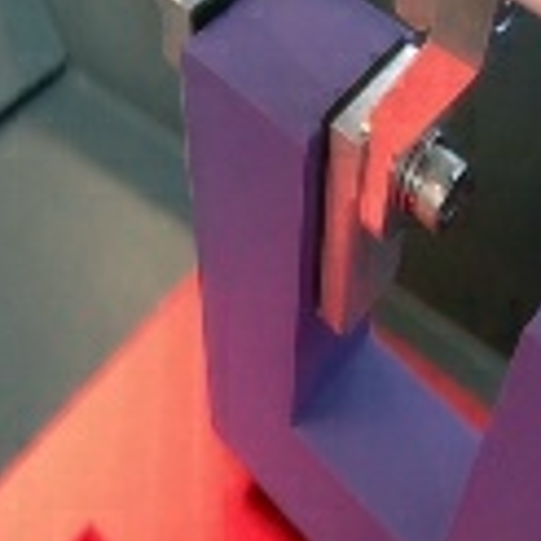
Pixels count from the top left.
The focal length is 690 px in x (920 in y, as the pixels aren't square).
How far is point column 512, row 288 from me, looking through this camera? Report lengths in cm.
27 cm
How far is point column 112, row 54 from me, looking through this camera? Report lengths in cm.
40 cm
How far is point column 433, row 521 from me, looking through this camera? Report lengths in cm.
16 cm
